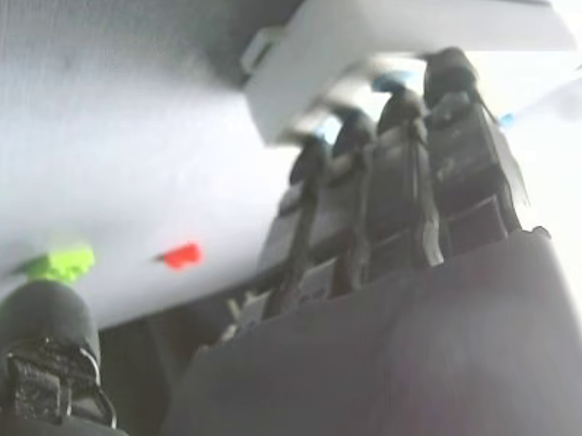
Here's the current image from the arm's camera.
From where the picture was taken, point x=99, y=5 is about 11.3 centimetres away.
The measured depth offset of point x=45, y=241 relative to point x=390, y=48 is 11.8 centimetres.
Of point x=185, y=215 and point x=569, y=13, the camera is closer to point x=569, y=13.
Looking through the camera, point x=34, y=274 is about 27.0 centimetres away.
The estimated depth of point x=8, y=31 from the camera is 10.9 centimetres.
